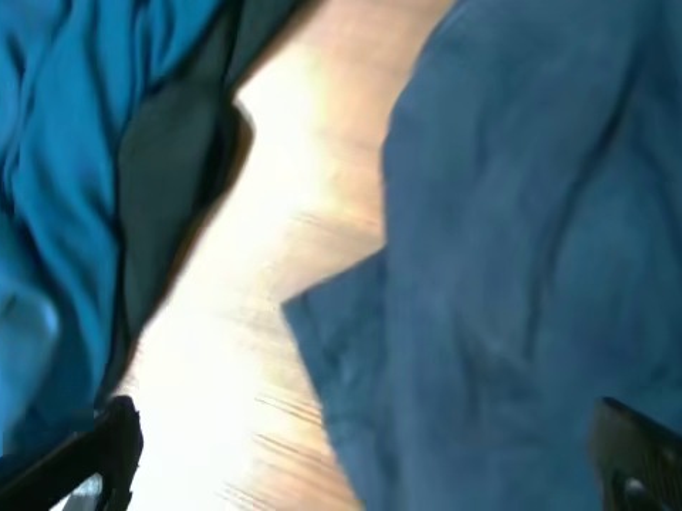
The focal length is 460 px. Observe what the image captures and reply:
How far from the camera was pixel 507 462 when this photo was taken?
28.0 cm

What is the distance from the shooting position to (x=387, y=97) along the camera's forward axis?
297 mm

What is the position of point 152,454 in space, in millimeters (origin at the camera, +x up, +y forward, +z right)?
(-138, 324, -130)

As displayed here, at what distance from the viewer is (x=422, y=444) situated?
0.29 metres

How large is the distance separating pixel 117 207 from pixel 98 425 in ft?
0.79

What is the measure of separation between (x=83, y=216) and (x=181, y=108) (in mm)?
89

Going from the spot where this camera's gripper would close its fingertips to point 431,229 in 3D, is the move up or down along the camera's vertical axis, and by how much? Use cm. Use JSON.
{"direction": "up", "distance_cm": 5.1}

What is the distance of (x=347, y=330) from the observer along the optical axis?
0.30 meters

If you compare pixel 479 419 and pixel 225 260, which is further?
pixel 225 260

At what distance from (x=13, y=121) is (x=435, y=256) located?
0.27 meters

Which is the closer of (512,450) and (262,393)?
(512,450)

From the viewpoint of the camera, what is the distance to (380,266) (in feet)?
0.98

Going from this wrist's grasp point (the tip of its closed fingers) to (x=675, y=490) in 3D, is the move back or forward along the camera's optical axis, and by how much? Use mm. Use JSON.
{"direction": "back", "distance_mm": 29}

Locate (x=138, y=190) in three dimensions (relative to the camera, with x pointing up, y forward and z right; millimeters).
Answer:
(39, 287, -123)

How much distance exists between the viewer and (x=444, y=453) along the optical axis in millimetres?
287

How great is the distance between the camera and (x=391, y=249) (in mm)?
298

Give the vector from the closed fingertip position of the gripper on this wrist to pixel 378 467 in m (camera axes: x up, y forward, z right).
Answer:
(-0.106, 0.205, 0.020)

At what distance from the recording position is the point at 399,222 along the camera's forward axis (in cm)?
29.7

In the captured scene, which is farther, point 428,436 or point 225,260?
point 225,260

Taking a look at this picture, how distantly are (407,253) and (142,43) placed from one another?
0.675ft

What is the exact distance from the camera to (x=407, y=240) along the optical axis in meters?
0.30

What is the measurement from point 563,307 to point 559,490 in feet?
0.37

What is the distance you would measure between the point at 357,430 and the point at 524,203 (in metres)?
0.18

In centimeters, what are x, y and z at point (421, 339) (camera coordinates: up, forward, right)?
(-5.5, 29.5, 5.2)

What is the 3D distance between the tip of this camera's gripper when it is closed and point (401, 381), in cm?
21.1
